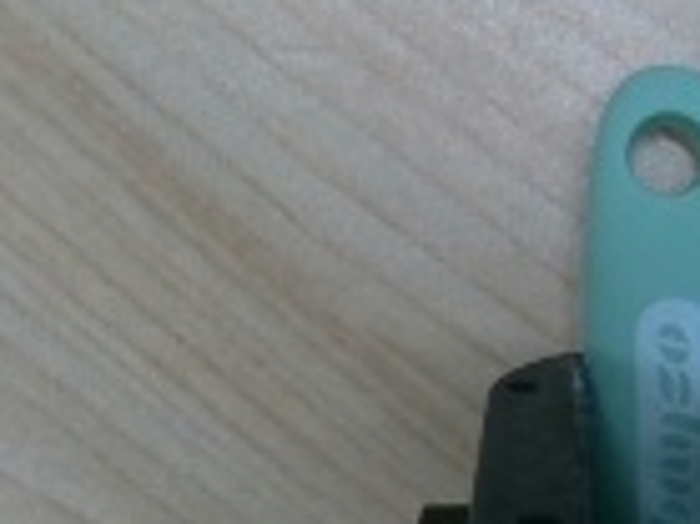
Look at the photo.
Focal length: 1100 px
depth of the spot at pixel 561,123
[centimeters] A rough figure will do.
around 11cm
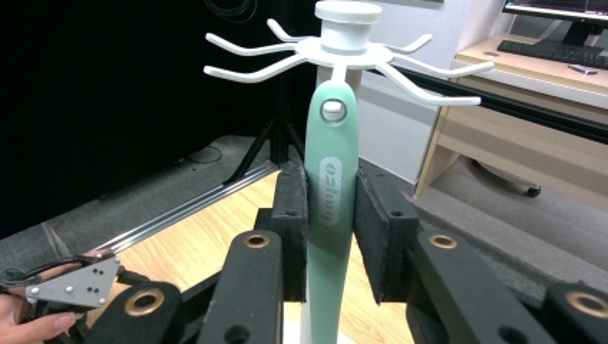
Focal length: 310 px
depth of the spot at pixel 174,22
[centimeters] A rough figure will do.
around 125cm
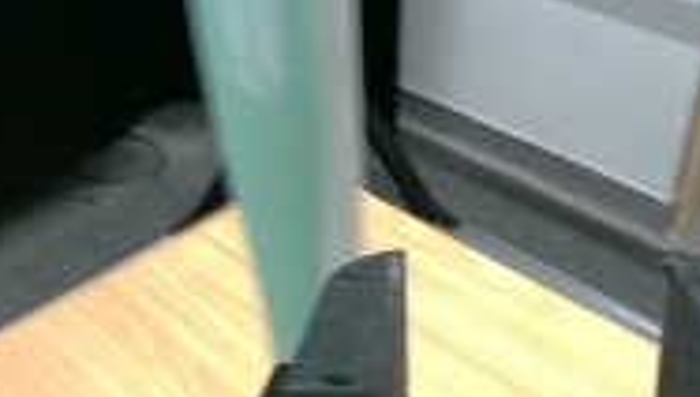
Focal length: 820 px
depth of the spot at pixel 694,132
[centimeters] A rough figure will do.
around 148cm
